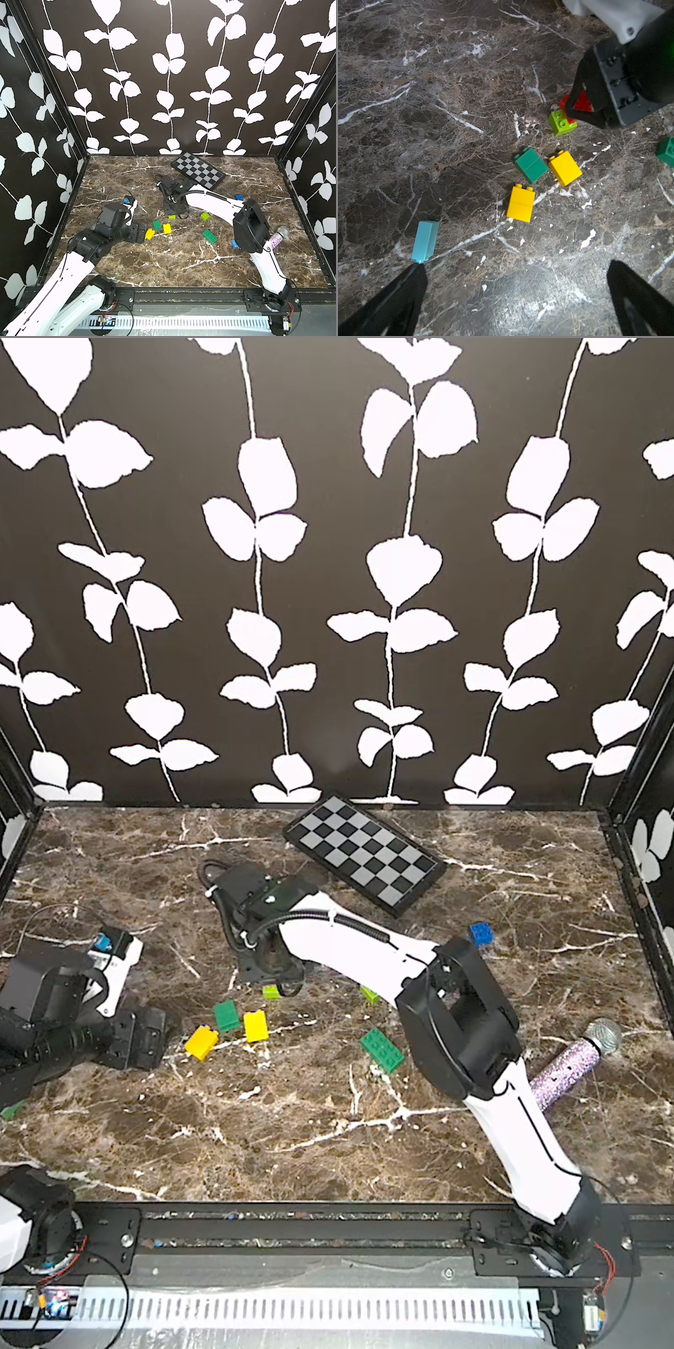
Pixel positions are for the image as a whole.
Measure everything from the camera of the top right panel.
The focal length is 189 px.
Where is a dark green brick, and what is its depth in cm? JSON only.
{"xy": [531, 165], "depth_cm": 26.6}
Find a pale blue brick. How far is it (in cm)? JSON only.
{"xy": [424, 241], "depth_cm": 21.4}
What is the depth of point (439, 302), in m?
0.228
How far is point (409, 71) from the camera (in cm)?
30.0
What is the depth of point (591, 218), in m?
0.272
